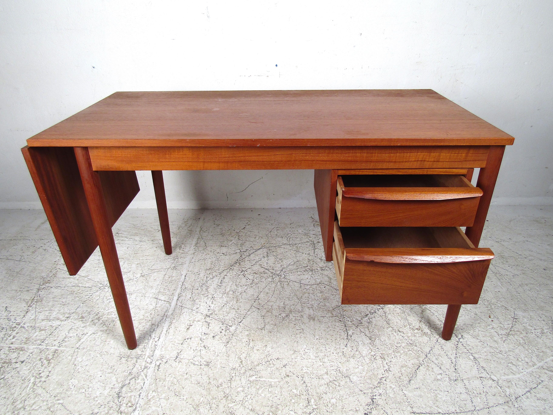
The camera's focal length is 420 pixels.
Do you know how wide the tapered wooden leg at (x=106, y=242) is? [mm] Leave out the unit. 42
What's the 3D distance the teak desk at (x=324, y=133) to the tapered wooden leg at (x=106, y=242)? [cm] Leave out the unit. 66.2
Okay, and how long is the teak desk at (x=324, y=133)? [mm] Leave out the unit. 1201
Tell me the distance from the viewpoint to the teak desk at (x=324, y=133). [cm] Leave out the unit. 105.5
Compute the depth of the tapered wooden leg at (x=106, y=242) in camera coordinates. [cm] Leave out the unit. 115.0
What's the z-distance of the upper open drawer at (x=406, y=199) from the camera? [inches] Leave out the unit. 40.0
